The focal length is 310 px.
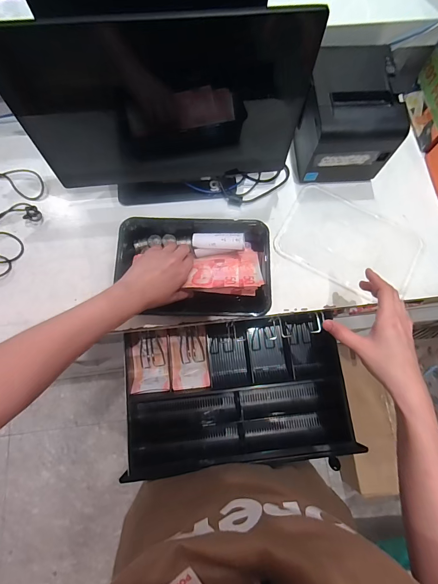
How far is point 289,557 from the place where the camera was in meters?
0.182

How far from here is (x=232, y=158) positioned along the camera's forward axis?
581 mm

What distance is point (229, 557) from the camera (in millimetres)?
188

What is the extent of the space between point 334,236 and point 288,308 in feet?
0.518

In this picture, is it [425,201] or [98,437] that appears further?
[98,437]

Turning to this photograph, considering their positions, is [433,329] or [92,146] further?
[433,329]

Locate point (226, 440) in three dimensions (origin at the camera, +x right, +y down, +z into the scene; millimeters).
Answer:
(13, 259, 546)

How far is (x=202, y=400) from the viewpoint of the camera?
1.842 feet

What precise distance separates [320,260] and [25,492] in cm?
132.6

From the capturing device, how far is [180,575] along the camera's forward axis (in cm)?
18.6

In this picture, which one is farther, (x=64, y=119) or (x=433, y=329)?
(x=433, y=329)

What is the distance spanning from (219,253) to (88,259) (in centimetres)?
21.6

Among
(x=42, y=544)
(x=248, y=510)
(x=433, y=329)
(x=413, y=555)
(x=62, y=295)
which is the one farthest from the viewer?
(x=42, y=544)

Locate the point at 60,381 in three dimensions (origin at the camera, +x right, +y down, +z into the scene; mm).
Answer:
(-610, 344, 1209)

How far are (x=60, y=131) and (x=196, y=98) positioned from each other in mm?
248

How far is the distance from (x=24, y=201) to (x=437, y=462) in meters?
0.689

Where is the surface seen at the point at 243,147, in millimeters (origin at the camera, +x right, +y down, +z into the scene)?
(47, -274, 594)

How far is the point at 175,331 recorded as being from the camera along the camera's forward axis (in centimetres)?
57.8

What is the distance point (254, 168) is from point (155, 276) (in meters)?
0.296

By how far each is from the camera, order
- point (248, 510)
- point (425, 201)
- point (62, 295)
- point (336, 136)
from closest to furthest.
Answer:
1. point (248, 510)
2. point (336, 136)
3. point (62, 295)
4. point (425, 201)

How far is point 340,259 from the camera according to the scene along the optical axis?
1.758 feet

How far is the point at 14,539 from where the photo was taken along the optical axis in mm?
1087

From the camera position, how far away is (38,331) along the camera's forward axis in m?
0.303
